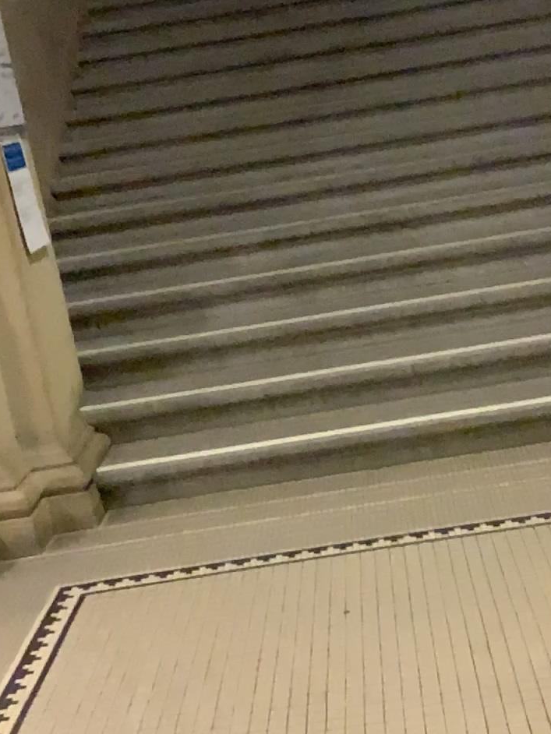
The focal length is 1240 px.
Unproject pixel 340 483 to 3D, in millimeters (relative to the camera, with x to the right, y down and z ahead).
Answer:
(227, 401, 4276)

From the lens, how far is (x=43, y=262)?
4.63 metres

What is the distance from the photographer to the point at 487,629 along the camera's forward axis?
120 inches

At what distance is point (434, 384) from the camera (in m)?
4.72

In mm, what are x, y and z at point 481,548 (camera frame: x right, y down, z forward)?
(596, 524, 3572)

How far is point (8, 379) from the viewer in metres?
4.38

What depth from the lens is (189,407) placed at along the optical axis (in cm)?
477

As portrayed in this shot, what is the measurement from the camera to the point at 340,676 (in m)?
2.95

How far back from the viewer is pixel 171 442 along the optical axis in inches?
182

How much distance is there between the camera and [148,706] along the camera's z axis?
117 inches

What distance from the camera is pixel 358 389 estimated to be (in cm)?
474
